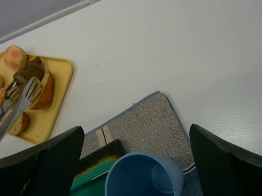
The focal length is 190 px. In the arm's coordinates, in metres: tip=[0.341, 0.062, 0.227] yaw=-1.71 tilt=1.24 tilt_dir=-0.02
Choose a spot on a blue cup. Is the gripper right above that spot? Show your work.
Blue cup: pixel (142, 184)
Spot straight below the gripper: (178, 152)
Error right in the image ≈ -0.054 m
Error up in the image ≈ -0.050 m
Image right, in the arm's axes = (cos(yaw), sin(yaw)) = (cos(-1.71), sin(-1.71)) = (-0.139, -0.990)
Image up, in the arm's axes = (-sin(yaw), cos(yaw)) = (0.990, -0.139)
Move = error right × image right + error up × image up = -0.054 × (-0.139, -0.990) + (-0.050) × (0.990, -0.139) = (-0.042, 0.060) m
Goal = tip + move = (0.341, 0.062) + (-0.042, 0.060) = (0.299, 0.122) m
Length of the move = √((-0.042)² + 0.060²) = 0.073 m
Lined up (within 0.02 m)? 0.073 ≥ 0.02, so no
